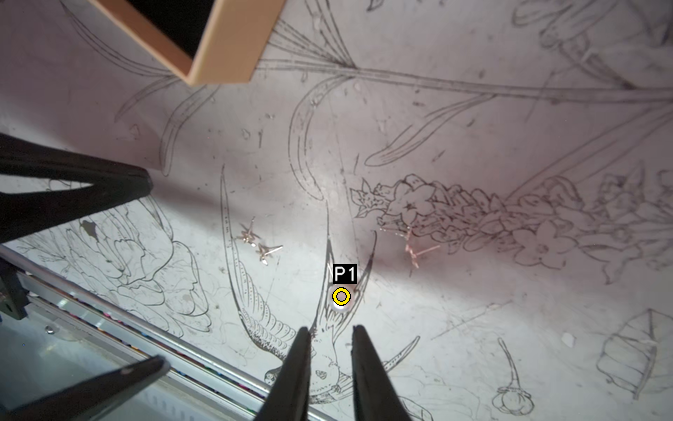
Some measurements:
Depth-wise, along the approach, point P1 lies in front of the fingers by 1.2 in.
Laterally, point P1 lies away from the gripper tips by 0.2 in to the right.
